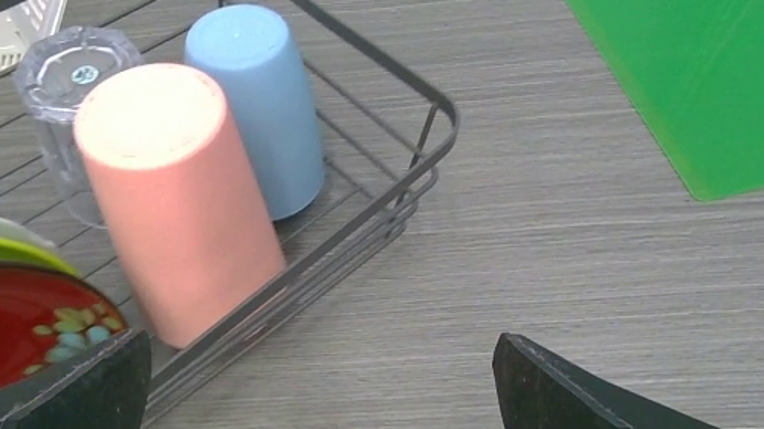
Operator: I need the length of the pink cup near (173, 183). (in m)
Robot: Somewhere around 0.121 m.
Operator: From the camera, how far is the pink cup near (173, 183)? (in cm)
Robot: 24.1 cm, roughly.
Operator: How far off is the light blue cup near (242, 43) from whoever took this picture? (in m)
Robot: That's 0.298 m.
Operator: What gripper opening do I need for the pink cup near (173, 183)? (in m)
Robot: 0.068 m wide.
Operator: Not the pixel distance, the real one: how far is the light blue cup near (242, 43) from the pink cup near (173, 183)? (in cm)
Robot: Close to 10.0 cm.
